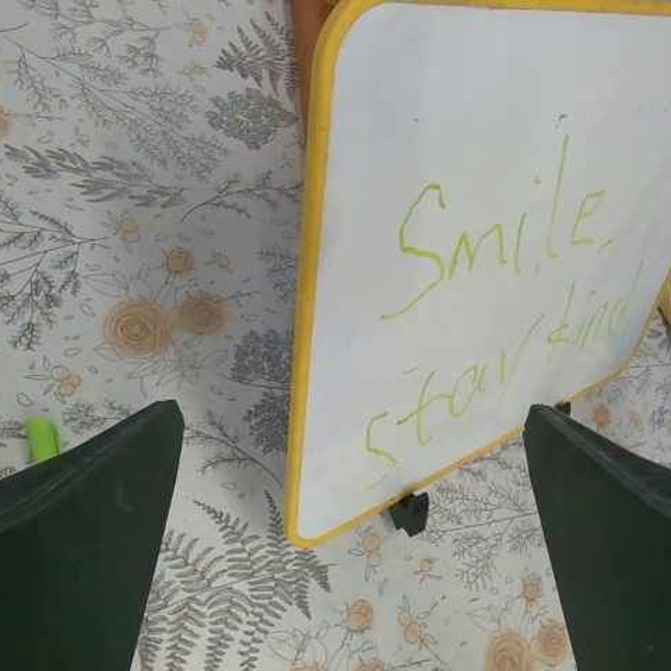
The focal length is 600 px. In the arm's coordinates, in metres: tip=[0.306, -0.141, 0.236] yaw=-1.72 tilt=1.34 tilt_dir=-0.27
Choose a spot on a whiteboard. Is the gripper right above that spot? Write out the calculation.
Whiteboard: at (524, 129)
Going straight down, the gripper lands at: (175, 530)
Offset right in the picture ≈ 0.090 m
Offset up in the picture ≈ 0.150 m
Picture right, in the arm's axes = (cos(yaw), sin(yaw)) = (cos(-1.72), sin(-1.72)) = (-0.149, -0.989)
Picture up, in the arm's axes = (-sin(yaw), cos(yaw)) = (0.989, -0.149)
Move = offset right × picture right + offset up × picture up = 0.090 × (-0.149, -0.989) + 0.150 × (0.989, -0.149) = (0.135, -0.111) m
Target = tip + move = (0.306, -0.141) + (0.135, -0.111) = (0.441, -0.252) m
Length of the move = √(0.135² + (-0.111)²) = 0.175 m
Lined up (within 0.02 m)? 0.175 ≥ 0.02, so no
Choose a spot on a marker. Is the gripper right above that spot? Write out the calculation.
Marker: at (42, 429)
Going straight down, the gripper lands at: (175, 530)
Offset right in the picture ≈ -0.076 m
Offset up in the picture ≈ 0.044 m
Picture right, in the arm's axes = (cos(yaw), sin(yaw)) = (cos(-1.72), sin(-1.72)) = (-0.149, -0.989)
Picture up, in the arm's axes = (-sin(yaw), cos(yaw)) = (0.989, -0.149)
Move = offset right × picture right + offset up × picture up = -0.076 × (-0.149, -0.989) + 0.044 × (0.989, -0.149) = (0.055, 0.069) m
Target = tip + move = (0.306, -0.141) + (0.055, 0.069) = (0.361, -0.072) m
Length of the move = √(0.055² + 0.069²) = 0.088 m
Lined up (within 0.02 m)? 0.088 ≥ 0.02, so no
